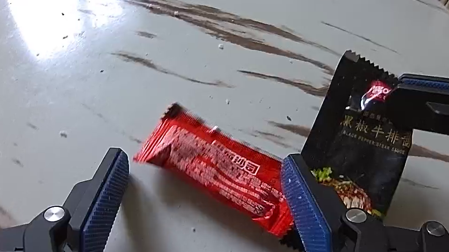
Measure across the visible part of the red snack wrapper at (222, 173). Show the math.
True size ≈ 2.7 cm
Endpoints: (211, 195), (239, 142)
Size in pixels = sqrt((239 - 211)^2 + (195 - 142)^2) = 60 px
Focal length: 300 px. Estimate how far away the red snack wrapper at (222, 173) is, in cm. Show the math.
Distance = focal length * true size / size in pixels = 300 * 2.7 / 60 = 13.5 cm
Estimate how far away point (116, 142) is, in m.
0.15
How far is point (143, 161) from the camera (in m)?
0.14
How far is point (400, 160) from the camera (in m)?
0.11
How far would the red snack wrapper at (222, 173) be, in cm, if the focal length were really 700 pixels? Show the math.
Distance = focal length * true size / size in pixels = 700 * 2.7 / 60 = 31.5 cm
